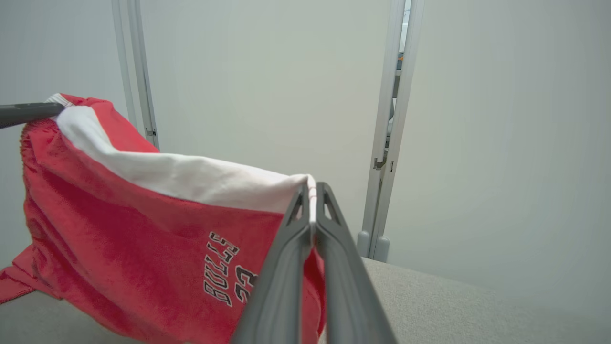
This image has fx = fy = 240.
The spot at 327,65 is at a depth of 71.6 cm.
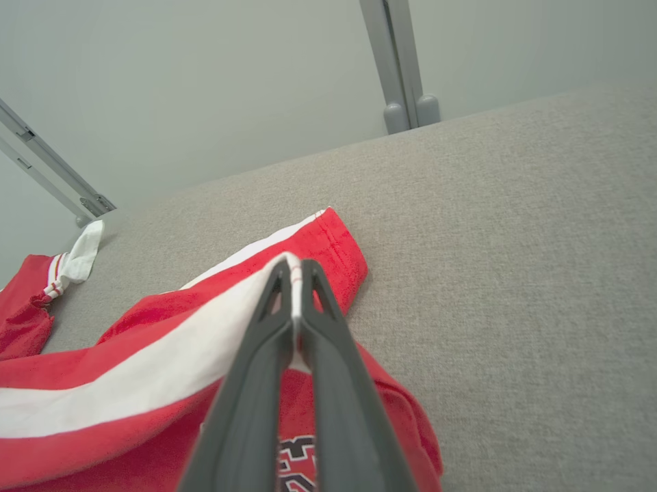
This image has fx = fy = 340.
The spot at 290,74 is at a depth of 69.0 cm.
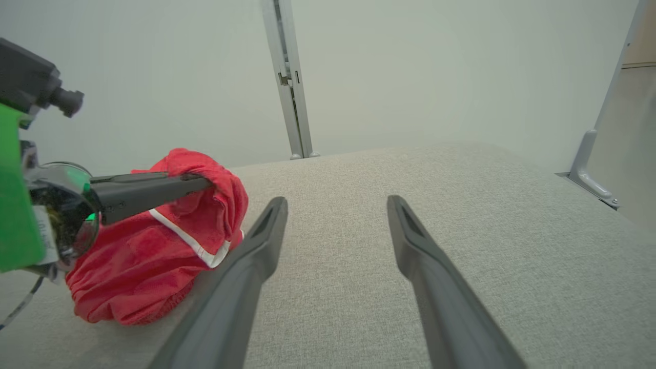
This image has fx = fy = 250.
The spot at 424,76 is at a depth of 75.9 cm.
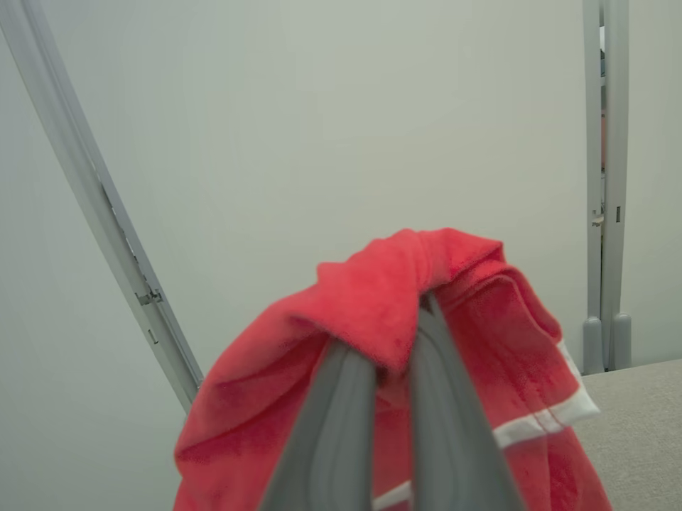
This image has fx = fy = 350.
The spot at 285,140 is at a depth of 69.5 cm.
